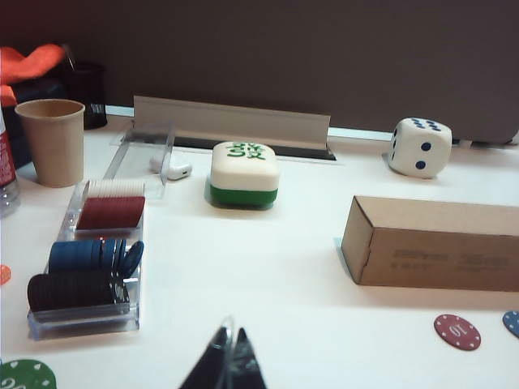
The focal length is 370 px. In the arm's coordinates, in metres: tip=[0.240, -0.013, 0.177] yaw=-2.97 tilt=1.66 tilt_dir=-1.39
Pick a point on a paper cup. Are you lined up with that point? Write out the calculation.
Paper cup: pixel (50, 142)
Spot straight below the gripper: below the picture
Error right in the picture ≈ -0.241 m
Error up in the picture ≈ 0.346 m
Picture right, in the arm's axes = (cos(yaw), sin(yaw)) = (cos(-2.97), sin(-2.97)) = (-0.985, -0.171)
Picture up, in the arm's axes = (-sin(yaw), cos(yaw)) = (0.171, -0.985)
Move = error right · picture right + error up · picture up = -0.241 · (-0.985, -0.171) + 0.346 · (0.171, -0.985) = (0.297, -0.300) m
Goal = tip + move = (0.240, -0.013) + (0.297, -0.300) = (0.537, -0.313) m
Distance to move = √(0.297² + (-0.300)²) = 0.422 m
Lined up (within 0.02 m)? 0.422 ≥ 0.02, so no
